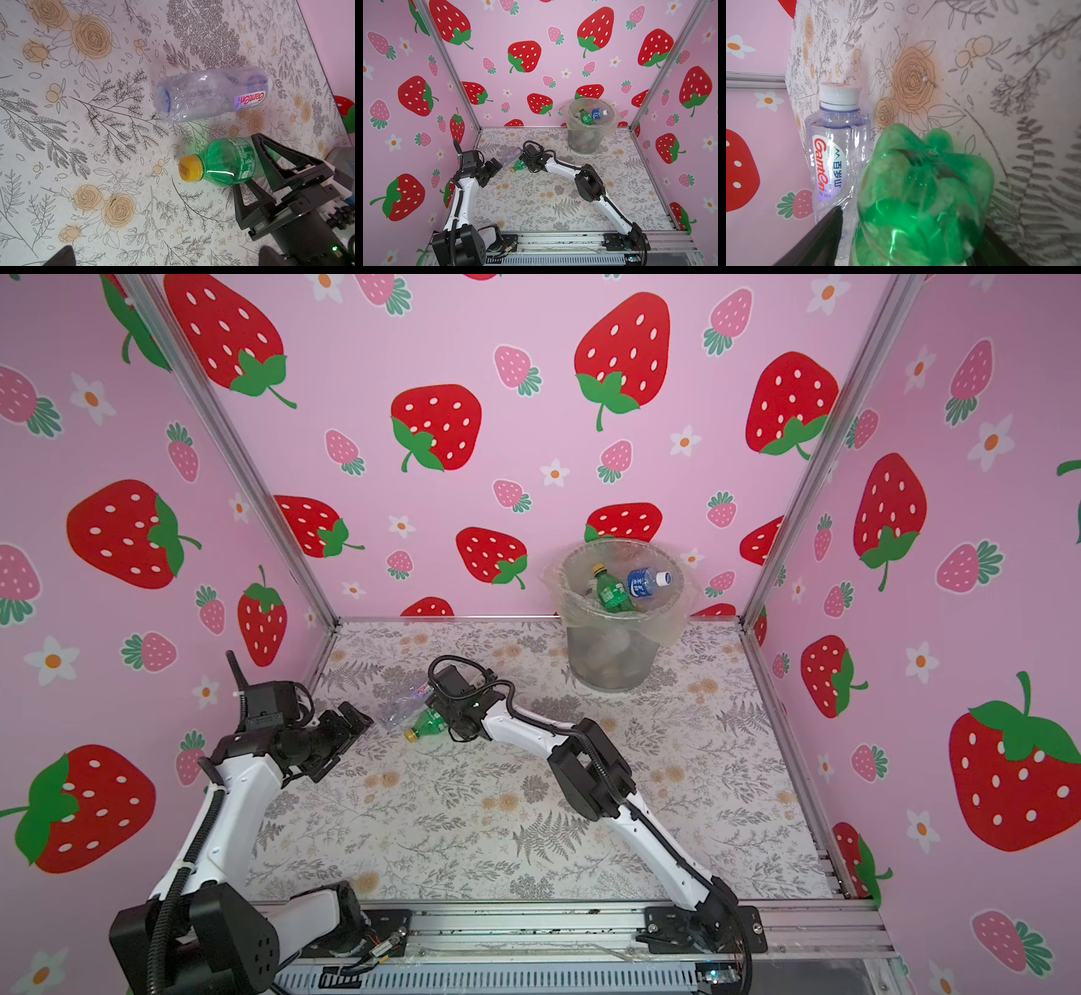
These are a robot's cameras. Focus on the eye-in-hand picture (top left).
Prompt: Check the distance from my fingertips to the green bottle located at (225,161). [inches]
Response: The fingertips are 6.2 in from the green bottle located at (225,161).

